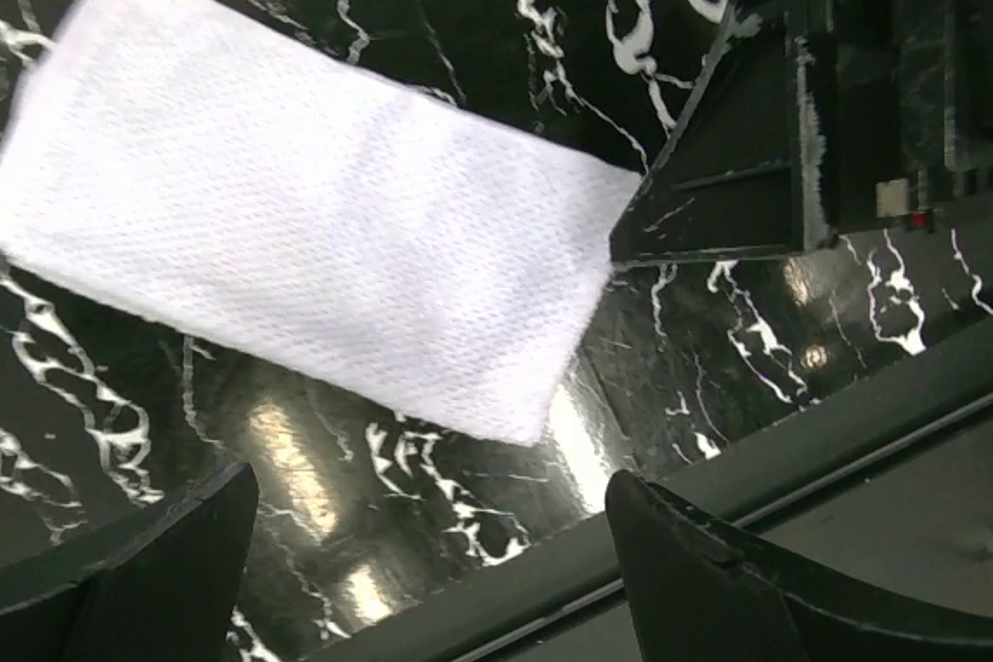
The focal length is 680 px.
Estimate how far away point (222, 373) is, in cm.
30.4
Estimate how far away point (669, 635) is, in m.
0.113
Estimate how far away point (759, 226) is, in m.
0.191
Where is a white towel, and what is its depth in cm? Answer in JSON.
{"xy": [217, 181], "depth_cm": 28.0}
